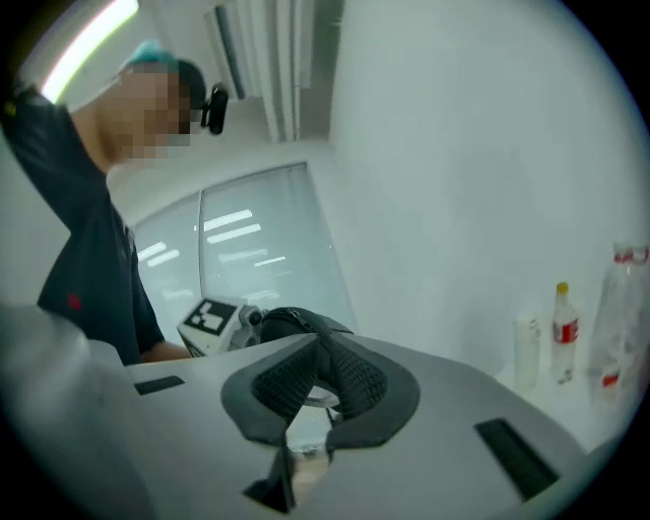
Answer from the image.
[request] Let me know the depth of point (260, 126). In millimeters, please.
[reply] 1528
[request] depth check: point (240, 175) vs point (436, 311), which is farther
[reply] point (240, 175)
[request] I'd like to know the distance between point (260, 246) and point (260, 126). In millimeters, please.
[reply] 1653
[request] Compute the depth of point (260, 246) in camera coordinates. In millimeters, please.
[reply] 1180
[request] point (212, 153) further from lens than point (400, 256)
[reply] Yes
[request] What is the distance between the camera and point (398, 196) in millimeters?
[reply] 669
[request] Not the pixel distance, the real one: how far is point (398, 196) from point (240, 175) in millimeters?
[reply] 1488
